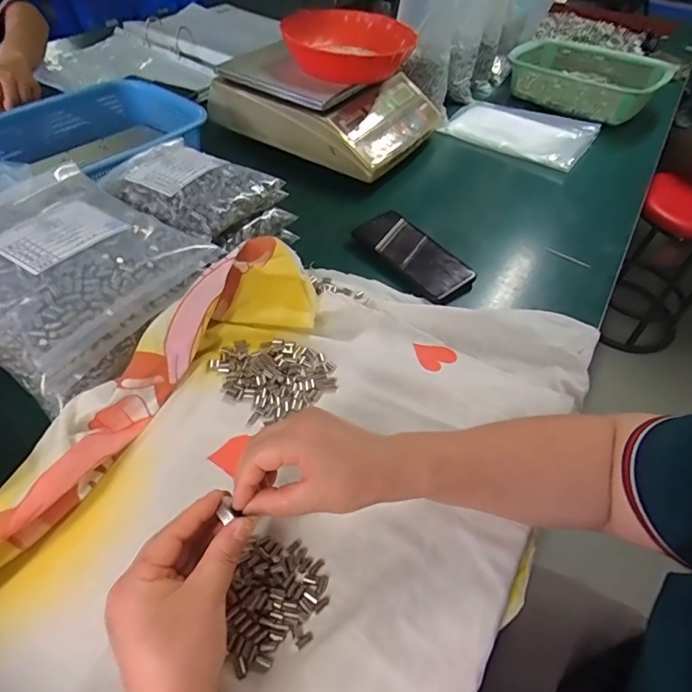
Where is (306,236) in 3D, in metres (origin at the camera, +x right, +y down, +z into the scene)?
(-0.053, -0.146, 0.606)

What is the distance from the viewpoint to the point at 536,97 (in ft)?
3.01

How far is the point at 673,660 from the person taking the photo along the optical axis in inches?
8.79

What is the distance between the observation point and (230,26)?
48.68 inches

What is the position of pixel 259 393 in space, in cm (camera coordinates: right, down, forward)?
(-8.5, 4.6, 44.3)

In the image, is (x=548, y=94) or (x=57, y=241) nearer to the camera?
(x=57, y=241)

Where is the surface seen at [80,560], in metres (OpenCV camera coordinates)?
(-0.196, 0.159, 0.337)

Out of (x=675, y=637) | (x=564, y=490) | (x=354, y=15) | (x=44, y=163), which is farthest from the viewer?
(x=354, y=15)

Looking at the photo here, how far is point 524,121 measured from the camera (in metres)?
0.84

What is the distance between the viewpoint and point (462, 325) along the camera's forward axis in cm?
48.9

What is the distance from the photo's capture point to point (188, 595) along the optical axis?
0.853 ft

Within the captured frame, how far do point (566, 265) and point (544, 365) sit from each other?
0.20 meters

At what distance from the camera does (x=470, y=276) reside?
562 millimetres

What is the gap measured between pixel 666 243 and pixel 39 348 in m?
1.86

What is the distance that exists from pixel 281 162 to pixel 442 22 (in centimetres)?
42.7

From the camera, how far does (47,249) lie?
0.39 metres

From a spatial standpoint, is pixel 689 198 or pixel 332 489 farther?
pixel 689 198

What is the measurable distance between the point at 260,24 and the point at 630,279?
1.52m

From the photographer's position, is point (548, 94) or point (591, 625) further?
point (548, 94)

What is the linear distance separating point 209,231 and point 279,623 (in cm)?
36.2

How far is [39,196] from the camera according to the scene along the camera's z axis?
46.2 centimetres

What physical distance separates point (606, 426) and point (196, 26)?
129.2 centimetres

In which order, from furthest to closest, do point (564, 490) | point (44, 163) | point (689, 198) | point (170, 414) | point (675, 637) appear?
point (689, 198) > point (44, 163) > point (170, 414) > point (564, 490) > point (675, 637)
